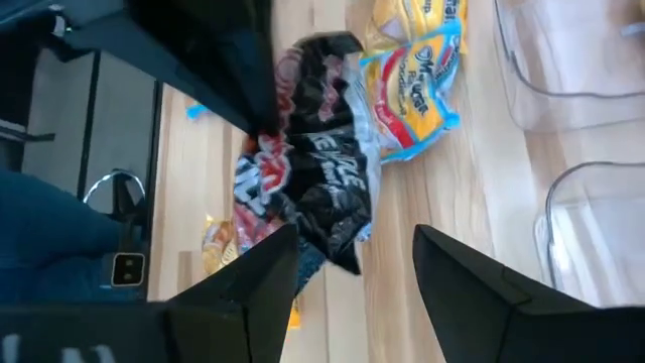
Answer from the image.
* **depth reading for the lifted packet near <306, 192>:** 0.127 m
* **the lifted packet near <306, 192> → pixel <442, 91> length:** 0.256 m
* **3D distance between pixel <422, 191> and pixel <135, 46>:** 0.291 m
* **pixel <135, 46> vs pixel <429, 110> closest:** pixel <135, 46>
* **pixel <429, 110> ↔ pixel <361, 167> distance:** 0.207 m
